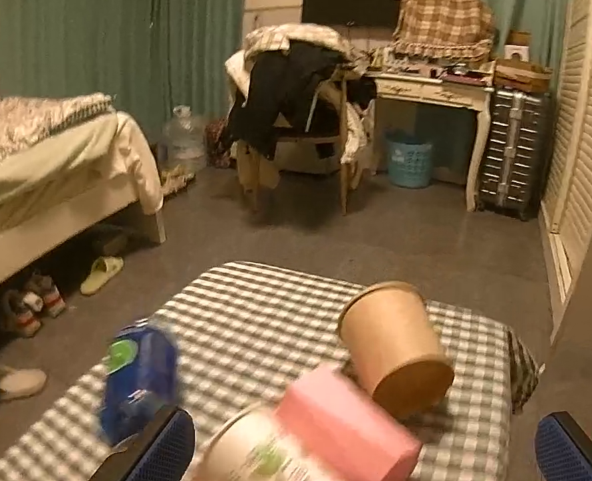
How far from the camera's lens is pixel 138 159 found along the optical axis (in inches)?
59.72

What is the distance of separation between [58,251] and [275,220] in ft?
3.570

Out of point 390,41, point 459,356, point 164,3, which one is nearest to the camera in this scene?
point 459,356

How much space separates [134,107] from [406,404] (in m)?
3.539

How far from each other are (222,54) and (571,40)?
2.478 meters

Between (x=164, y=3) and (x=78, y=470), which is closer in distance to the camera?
(x=78, y=470)

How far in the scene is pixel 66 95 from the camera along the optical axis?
102.11 inches

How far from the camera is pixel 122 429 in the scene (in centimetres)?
25.4

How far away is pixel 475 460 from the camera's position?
0.259 metres

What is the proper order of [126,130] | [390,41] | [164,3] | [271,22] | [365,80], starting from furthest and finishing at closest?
[164,3], [271,22], [390,41], [365,80], [126,130]

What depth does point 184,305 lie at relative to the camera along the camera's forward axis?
474 mm

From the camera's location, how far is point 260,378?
362 mm

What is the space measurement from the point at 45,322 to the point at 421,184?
2.130 m

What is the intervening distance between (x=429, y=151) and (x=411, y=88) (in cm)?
44.7

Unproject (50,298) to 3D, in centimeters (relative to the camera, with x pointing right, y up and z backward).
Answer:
(-89.2, -17.2, -127.7)

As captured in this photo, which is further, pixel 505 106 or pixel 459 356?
pixel 505 106

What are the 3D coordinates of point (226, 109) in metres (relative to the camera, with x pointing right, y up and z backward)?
(-0.586, 1.063, -3.193)

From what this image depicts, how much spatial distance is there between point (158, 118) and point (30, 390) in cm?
302.0

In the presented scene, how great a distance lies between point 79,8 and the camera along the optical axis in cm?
240.4

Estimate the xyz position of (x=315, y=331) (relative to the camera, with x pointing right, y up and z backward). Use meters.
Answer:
(0.020, -0.095, -0.424)

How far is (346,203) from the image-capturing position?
85.65 inches

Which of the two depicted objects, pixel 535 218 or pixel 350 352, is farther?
pixel 535 218

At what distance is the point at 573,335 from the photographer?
3.367 feet
